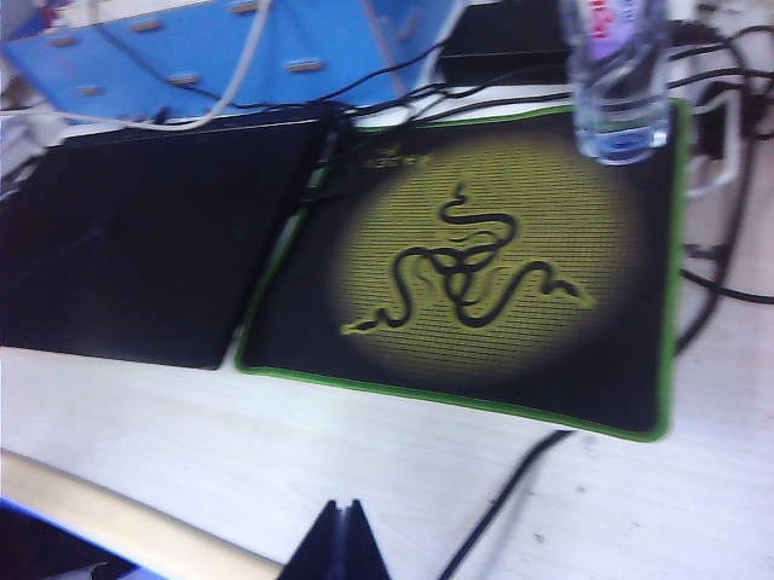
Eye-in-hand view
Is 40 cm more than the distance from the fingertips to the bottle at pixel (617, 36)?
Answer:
yes
